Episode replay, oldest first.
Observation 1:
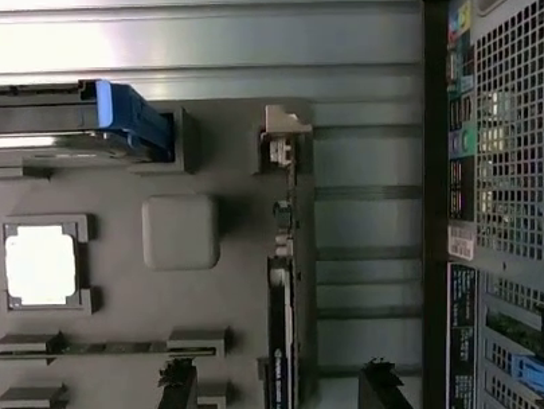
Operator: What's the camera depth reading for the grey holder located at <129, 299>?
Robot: 34.1 cm
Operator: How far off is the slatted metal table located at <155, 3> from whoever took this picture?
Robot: 34.2 cm
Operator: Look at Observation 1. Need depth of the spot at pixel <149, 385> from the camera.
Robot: 33.9 cm
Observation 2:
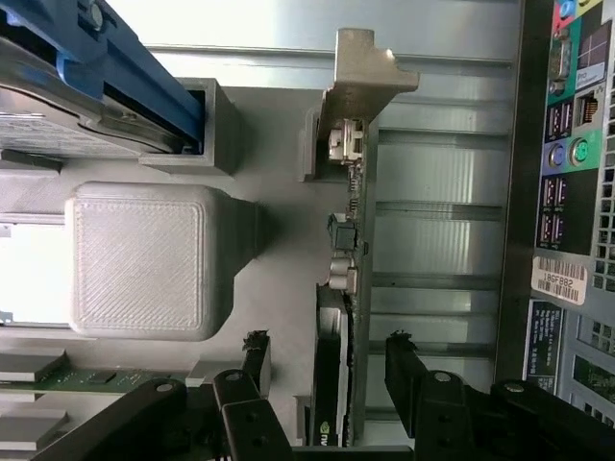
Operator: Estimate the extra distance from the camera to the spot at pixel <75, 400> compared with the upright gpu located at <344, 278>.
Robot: 7.3 cm
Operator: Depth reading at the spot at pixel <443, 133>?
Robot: 20.7 cm
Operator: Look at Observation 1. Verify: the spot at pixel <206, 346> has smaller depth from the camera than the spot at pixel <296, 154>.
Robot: No
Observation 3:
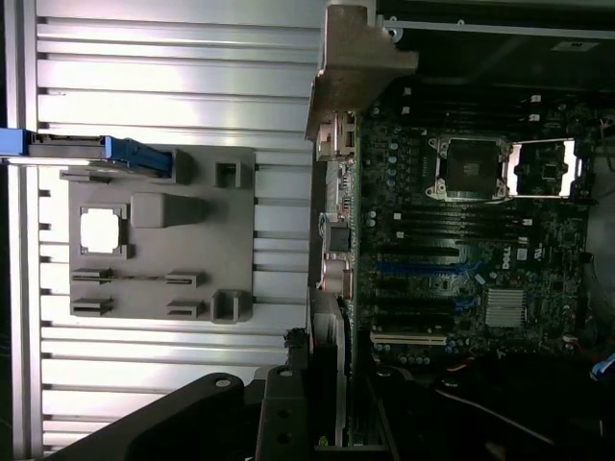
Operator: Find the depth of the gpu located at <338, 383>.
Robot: 12.5 cm
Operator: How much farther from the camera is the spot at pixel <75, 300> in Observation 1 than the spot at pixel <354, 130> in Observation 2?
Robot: 20.1 cm
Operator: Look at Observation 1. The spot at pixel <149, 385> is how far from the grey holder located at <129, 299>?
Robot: 5.8 cm
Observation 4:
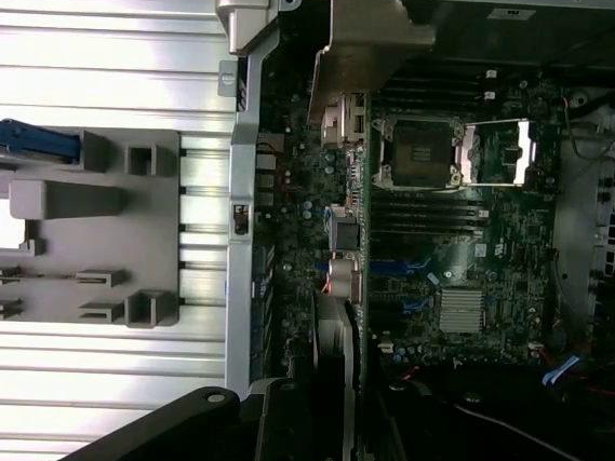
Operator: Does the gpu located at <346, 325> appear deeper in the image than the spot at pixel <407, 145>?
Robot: No
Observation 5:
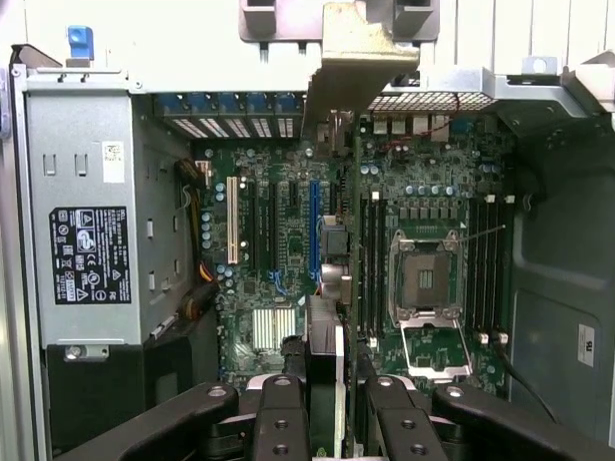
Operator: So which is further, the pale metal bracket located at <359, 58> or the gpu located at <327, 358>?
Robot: The gpu
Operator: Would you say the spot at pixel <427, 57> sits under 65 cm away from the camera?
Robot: Yes
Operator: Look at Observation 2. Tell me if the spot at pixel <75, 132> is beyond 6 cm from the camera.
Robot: Yes
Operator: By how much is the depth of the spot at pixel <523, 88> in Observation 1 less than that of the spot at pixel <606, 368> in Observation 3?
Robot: 10.6 cm
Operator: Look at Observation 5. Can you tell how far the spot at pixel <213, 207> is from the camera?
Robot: 39.4 cm
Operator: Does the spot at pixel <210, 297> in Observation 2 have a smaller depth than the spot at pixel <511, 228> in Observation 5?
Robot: Yes
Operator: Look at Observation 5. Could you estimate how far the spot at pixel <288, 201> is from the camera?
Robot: 39.9 cm
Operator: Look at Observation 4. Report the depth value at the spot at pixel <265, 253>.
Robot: 33.2 cm
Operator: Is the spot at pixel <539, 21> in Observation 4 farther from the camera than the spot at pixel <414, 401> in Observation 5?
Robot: Yes
